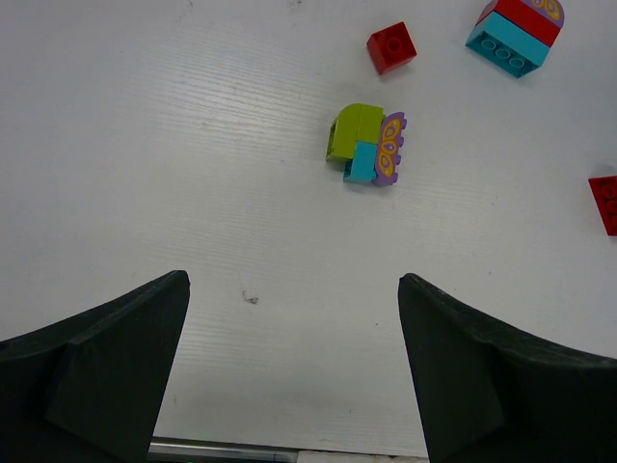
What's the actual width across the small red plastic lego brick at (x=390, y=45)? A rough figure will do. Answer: 4 cm
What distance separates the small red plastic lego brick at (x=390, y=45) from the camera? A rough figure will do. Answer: 32 cm
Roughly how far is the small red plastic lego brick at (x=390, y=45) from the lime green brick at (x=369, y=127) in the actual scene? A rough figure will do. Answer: 8 cm
